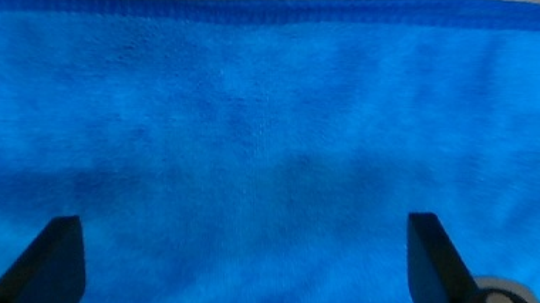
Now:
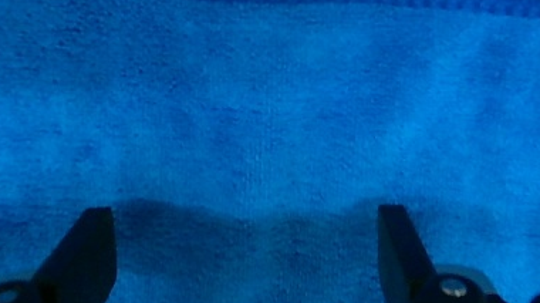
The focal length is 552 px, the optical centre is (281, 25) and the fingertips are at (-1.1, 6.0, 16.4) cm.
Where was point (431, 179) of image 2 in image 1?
[384, 144]
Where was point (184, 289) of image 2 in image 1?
[212, 228]
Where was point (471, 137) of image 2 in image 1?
[411, 112]
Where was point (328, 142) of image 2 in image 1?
[310, 120]
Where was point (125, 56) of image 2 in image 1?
[165, 64]
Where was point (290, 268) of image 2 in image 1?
[287, 211]
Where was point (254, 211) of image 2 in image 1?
[260, 170]
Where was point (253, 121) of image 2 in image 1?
[257, 107]
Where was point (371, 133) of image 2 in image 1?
[340, 112]
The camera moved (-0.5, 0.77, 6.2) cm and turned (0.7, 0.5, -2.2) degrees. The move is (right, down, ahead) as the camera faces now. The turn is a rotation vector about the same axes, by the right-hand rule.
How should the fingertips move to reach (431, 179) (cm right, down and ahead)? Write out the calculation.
Same point in image 1: (384, 144)
Lens distortion: small
With the camera's turn undone = (384, 144) rotated by (-0.7, -0.5, 2.2) degrees = (375, 155)
Parallax in x = 375 - 431 = -56 px
Pixels from centre = 375 - 281 = 94 px
Depth = (focal length * move right - pixels from centre * move ahead) / parallax = (552 * (-0.5) - 94 * 6.2) / (-56) = (-276 - 582.8) / (-56) = -858.8 / (-56) = 15.3 cm
Right of the camera = (x - centre x) * depth / focal length = (431 - 281) * 15.3 / 552 = 4.2 cm
Down from the camera = (y - centre y) * depth / focal length = (179 - 25) * 15.3 / 552 = 4.3 cm
From the fingertips = (right, down, depth) - fingertips = (4.2, 4.3, 15.3) - (-1.1, 6.0, 16.4) = (5.3, -1.7, -1.1) cm
Would the fingertips close on that exact spot? no
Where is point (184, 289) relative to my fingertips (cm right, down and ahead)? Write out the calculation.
Same point in image 1: (212, 228)
Lens distortion: small
With the camera's turn undone = (212, 228) rotated by (-0.7, -0.5, 2.2) degrees = (199, 233)
Parallax in y = 233 - 289 = -56 px
Pixels from centre = 233 - 25 = 208 px
Depth = (focal length * move down - pixels from centre * move ahead) / parallax = (552 * 0.77 - 208 * 6.2) / (-56) = (425.04 - 1289.6) / (-56) = -864.56 / (-56) = 15.4 cm
Right of the camera = (x - centre x) * depth / focal length = (184 - 281) * 15.4 / 552 = -2.7 cm
Down from the camera = (y - centre y) * depth / focal length = (289 - 25) * 15.4 / 552 = 7.4 cm
From the fingertips = (right, down, depth) - fingertips = (-2.7, 7.4, 15.4) - (-1.1, 6.0, 16.4) = (-1.6, 1.4, -1.0) cm
Would the fingertips close on that exact spot? maybe
